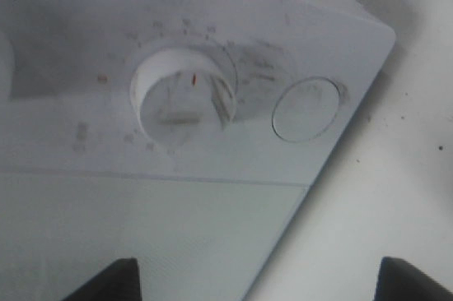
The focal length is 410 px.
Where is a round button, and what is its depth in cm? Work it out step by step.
Location: (305, 108)
Endpoints: (293, 142), (318, 76)
Span in the image = √((318 - 293)² + (142 - 76)²) = 71 px
Real span ≈ 3.5 cm
Distance from the camera = focal length × real span / span in the image = 410 × 3.5 / 71 = 20.2 cm
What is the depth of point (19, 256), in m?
0.19
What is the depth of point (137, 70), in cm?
14.9
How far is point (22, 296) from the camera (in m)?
0.21
